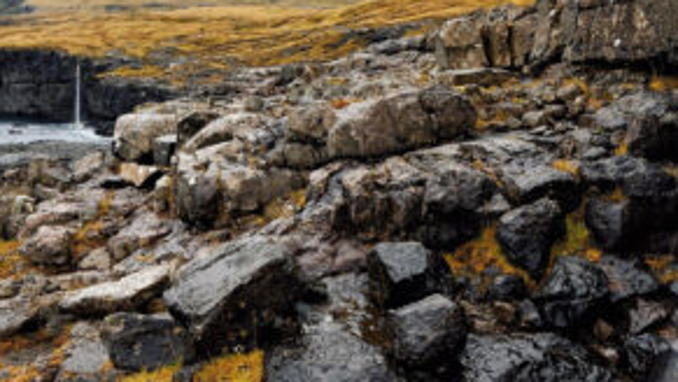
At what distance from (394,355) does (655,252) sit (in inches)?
252

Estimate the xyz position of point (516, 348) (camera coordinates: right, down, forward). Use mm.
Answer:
(3285, 2938, 10020)

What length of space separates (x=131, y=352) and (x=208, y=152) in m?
9.40

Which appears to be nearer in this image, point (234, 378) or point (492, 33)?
point (234, 378)

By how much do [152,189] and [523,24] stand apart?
15.5 metres

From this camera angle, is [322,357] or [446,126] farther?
[446,126]

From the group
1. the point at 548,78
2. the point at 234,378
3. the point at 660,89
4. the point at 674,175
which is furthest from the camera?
the point at 548,78

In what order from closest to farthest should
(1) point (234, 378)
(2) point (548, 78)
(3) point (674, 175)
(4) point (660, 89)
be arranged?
(1) point (234, 378)
(3) point (674, 175)
(4) point (660, 89)
(2) point (548, 78)

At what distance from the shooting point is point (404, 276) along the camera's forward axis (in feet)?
36.9

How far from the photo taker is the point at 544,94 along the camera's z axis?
17.5m

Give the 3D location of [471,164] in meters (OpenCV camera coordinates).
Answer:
(3.45, -0.68, 14.29)

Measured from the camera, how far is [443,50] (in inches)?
923

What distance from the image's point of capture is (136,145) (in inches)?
909

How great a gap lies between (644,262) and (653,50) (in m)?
6.95

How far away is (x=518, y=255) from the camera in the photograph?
472 inches

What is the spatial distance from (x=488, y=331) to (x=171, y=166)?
1410cm

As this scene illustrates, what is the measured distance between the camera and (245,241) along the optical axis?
494 inches

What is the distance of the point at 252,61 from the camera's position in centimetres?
7914

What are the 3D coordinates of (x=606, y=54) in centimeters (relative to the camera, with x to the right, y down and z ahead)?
(816, -413, 1689)

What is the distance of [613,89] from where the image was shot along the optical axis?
1610 centimetres

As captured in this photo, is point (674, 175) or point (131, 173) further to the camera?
point (131, 173)

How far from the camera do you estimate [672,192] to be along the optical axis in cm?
1192

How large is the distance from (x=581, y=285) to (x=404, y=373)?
4128 millimetres
